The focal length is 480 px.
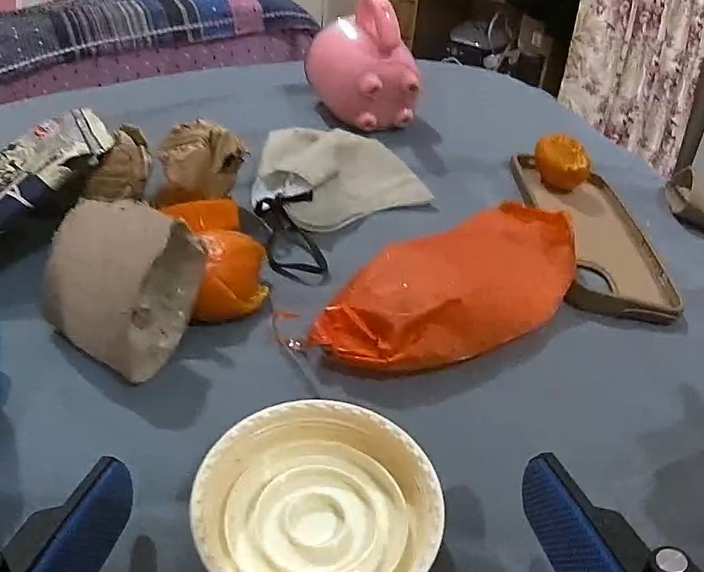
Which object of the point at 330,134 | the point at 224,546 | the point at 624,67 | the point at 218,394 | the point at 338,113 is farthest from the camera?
the point at 624,67

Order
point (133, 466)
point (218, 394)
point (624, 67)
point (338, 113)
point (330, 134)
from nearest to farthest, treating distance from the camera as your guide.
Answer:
point (133, 466) → point (218, 394) → point (330, 134) → point (338, 113) → point (624, 67)

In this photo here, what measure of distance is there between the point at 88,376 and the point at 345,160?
0.163 metres

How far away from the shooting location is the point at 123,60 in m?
0.929

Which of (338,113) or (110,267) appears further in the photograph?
(338,113)

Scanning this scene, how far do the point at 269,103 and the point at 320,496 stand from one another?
30.8cm

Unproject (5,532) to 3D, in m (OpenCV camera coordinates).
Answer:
(-0.098, 0.068, 0.095)

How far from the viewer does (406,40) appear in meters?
2.209

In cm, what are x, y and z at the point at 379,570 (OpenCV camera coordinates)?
(0.7, 6.7, 10.0)

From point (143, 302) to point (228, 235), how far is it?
0.050 m

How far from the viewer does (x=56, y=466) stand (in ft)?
0.380

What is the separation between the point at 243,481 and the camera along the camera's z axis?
113mm

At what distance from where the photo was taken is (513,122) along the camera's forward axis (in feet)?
1.283

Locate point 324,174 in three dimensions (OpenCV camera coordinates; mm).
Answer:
(-13, -53, 224)

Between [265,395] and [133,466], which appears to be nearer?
[133,466]

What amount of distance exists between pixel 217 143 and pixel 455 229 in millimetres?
118

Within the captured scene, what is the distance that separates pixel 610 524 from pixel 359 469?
6.8 centimetres

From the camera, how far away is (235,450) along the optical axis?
4.52 inches

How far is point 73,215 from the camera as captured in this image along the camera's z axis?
0.501ft

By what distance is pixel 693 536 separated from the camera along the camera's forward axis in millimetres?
113

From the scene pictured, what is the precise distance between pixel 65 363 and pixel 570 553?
16.4cm

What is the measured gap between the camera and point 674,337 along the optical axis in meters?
0.192

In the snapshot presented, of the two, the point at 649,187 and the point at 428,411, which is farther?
the point at 649,187
